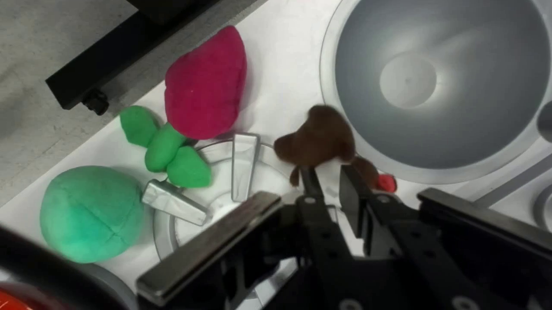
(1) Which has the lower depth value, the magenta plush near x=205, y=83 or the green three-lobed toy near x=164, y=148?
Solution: the magenta plush
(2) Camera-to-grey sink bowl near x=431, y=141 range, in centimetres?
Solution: about 22.9 centimeters
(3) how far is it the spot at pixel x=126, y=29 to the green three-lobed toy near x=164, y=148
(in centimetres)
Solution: about 58.2 centimeters
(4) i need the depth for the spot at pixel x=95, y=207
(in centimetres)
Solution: about 19.8 centimeters
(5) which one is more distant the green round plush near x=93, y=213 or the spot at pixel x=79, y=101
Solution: the spot at pixel x=79, y=101
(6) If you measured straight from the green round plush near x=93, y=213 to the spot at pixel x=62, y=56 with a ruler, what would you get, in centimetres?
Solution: about 73.5 centimeters
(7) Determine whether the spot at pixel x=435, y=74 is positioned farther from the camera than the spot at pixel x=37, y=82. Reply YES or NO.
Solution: NO
